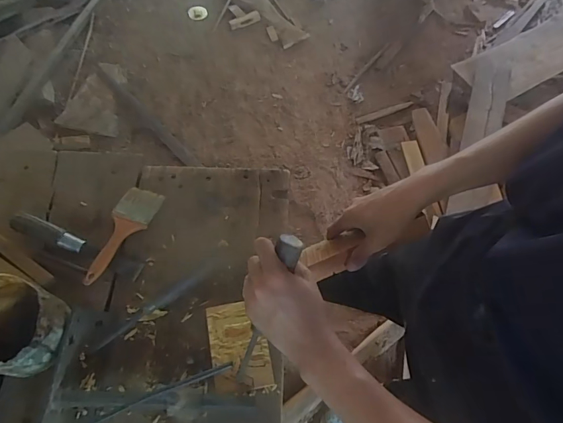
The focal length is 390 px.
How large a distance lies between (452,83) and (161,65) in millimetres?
1504

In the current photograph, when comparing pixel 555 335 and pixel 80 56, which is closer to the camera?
pixel 555 335

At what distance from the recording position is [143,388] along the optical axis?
56.5cm

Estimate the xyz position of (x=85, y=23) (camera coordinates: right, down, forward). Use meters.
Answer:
(-1.062, -1.018, 2.125)

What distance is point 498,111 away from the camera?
1.848m

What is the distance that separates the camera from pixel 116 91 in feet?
6.280

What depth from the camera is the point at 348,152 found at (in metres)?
1.837

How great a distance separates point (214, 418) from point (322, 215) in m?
1.117

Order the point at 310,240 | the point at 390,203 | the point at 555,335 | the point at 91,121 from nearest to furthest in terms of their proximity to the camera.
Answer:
the point at 555,335 → the point at 390,203 → the point at 310,240 → the point at 91,121

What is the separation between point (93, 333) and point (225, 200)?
29.9 centimetres

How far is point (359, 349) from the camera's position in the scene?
1284 mm

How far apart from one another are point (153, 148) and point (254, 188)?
113.9 centimetres

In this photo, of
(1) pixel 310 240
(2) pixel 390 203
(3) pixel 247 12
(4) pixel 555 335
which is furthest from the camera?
(3) pixel 247 12

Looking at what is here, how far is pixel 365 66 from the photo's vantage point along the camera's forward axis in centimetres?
218.2

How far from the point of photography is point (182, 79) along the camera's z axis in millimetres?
1972

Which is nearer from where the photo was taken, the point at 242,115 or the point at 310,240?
the point at 310,240

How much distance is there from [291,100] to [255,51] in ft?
1.220

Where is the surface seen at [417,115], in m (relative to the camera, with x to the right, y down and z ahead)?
(0.648, -0.455, 1.864)

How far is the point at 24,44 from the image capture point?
187.7 centimetres

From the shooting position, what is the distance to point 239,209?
703 millimetres

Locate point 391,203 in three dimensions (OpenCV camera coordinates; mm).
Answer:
(139, -10, 494)

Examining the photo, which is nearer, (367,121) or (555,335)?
(555,335)

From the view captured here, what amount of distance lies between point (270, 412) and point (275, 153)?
4.582 feet
